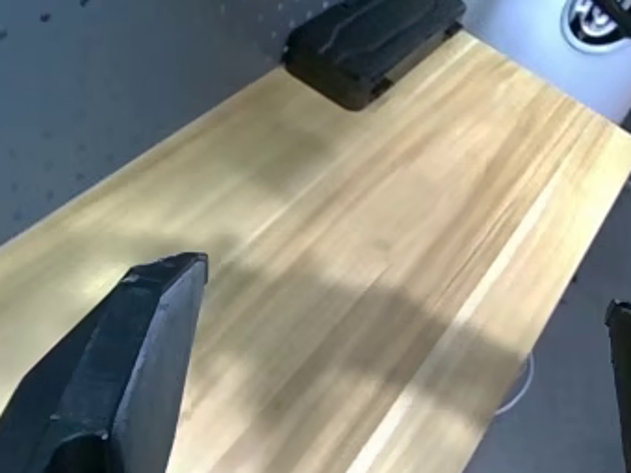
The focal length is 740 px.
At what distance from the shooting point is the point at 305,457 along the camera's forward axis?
0.395 m

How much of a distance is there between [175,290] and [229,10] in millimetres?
404

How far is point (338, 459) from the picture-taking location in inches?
15.69

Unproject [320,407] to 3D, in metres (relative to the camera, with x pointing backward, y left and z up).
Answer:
(-0.419, -0.003, -0.098)

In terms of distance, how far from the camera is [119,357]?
9.2cm

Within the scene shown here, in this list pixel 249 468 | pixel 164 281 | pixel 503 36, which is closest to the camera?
pixel 164 281

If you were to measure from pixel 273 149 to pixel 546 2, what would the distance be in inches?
23.41

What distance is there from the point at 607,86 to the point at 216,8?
797 mm

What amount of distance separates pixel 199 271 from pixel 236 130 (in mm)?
442

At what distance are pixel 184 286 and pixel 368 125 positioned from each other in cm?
50.0

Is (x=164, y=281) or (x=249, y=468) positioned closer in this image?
(x=164, y=281)

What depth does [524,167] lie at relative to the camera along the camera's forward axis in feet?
2.050

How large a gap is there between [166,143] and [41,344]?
162 millimetres

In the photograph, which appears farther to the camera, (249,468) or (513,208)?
(513,208)

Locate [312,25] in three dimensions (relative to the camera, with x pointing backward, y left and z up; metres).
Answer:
(-0.596, 0.002, 0.169)

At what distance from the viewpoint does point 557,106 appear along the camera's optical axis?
705 mm

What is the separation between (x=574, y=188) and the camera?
0.625 meters

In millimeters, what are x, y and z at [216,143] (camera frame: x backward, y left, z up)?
(-545, 72, 67)

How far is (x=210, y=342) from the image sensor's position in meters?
0.437

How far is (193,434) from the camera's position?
15.55 inches

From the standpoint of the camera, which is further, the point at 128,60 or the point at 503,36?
the point at 503,36

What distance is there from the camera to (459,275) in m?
0.515

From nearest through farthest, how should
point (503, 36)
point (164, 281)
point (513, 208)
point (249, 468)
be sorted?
point (164, 281) → point (249, 468) → point (513, 208) → point (503, 36)
